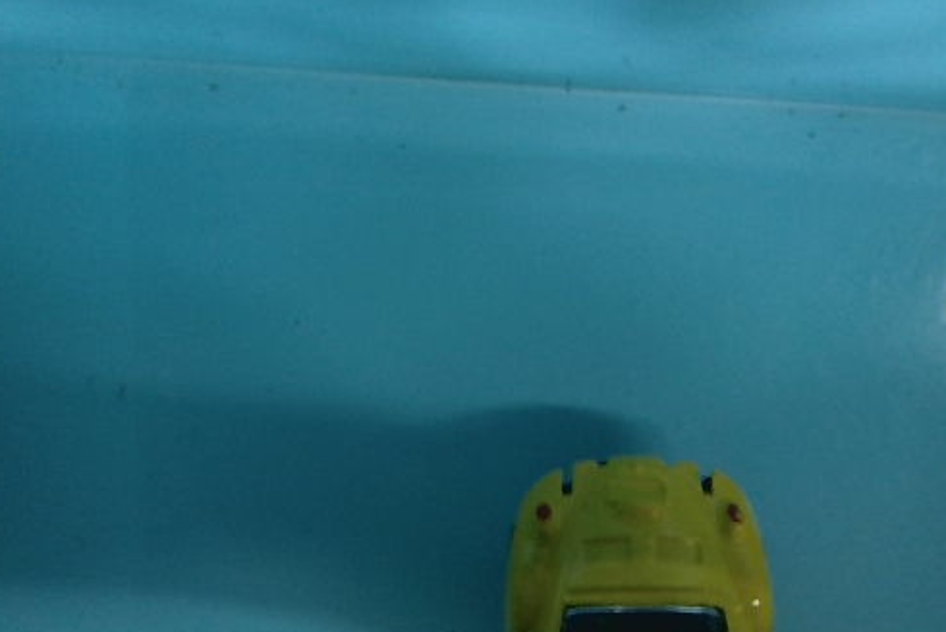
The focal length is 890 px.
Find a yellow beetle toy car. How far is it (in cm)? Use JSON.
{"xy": [639, 573], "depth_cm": 13.3}
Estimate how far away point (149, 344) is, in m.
0.182
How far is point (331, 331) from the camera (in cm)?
18.2
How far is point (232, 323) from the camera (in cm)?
18.2
